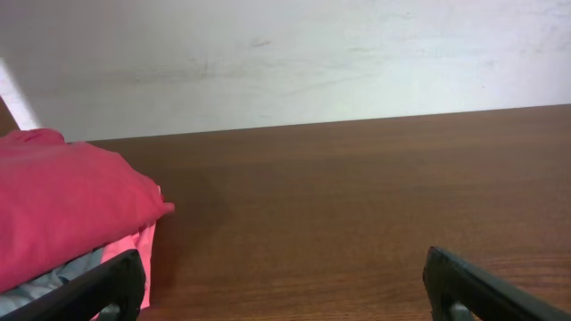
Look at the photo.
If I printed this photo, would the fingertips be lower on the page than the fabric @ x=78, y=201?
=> Yes.
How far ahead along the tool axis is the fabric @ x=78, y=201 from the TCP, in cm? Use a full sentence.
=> The along-axis distance from the fingertips to the fabric @ x=78, y=201 works out to 12.8 cm.
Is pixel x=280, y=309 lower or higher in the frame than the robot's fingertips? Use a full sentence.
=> Pixel x=280, y=309 is lower in the frame.
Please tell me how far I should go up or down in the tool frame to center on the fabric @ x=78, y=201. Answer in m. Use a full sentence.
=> The gripper's vertical error to the fabric @ x=78, y=201, expressed in its own frame, is 0.062 m down.
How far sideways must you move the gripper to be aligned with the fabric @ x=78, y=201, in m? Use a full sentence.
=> The left/right displacement of the fabric @ x=78, y=201 relative to the tool tip is 0.173 m to the left.
